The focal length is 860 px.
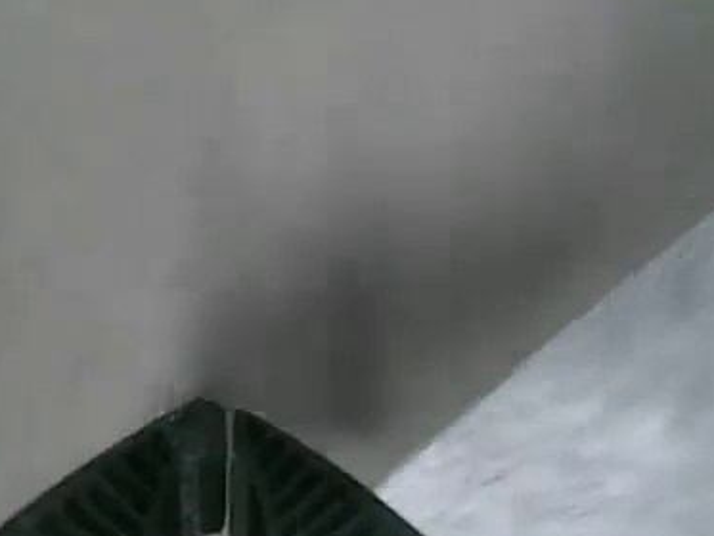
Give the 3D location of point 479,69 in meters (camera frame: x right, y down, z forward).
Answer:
(0.017, -0.028, 0.126)

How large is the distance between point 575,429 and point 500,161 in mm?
54

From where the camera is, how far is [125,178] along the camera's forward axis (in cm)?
12.5

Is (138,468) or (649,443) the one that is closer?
(138,468)

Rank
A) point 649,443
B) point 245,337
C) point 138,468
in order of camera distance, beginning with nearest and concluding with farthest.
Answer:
point 138,468
point 245,337
point 649,443

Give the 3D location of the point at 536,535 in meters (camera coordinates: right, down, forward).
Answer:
(0.034, 0.051, 0.166)

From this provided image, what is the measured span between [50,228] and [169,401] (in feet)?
0.112

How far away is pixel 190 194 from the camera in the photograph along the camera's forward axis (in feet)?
0.415

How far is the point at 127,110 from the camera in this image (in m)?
0.121

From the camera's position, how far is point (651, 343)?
5.90 inches

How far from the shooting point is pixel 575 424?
156mm

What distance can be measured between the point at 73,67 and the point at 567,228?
0.258 feet

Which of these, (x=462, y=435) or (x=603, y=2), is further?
(x=462, y=435)

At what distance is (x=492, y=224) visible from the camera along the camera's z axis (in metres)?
0.135

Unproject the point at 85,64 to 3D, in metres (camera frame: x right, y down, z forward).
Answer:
(-0.038, -0.028, 0.119)

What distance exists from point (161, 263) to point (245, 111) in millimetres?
27

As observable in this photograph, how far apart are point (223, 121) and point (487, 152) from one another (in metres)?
0.039

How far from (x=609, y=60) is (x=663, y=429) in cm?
6.7

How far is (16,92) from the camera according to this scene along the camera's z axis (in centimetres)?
12.0

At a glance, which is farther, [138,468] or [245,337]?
[245,337]

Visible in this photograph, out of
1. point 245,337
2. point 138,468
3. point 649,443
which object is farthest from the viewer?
point 649,443

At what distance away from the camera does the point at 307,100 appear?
0.122m

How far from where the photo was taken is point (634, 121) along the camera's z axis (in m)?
0.134
